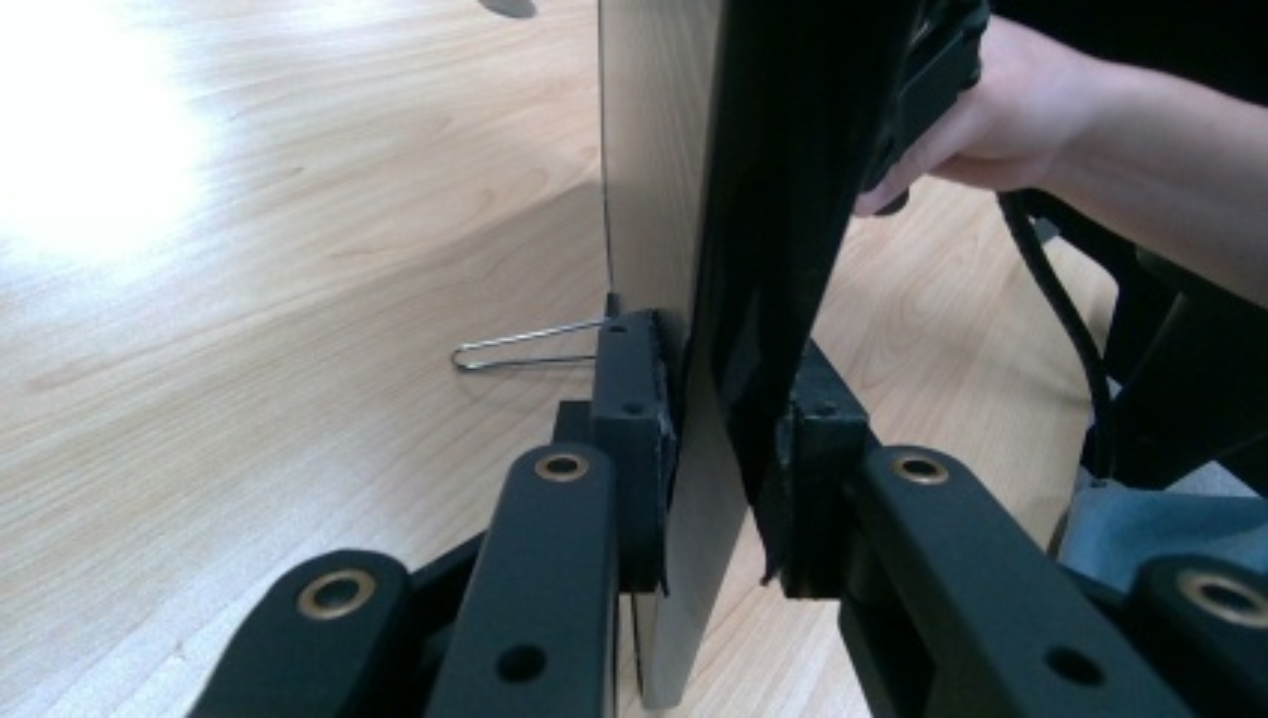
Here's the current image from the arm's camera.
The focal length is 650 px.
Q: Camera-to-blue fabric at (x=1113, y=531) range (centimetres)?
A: about 33.5 cm
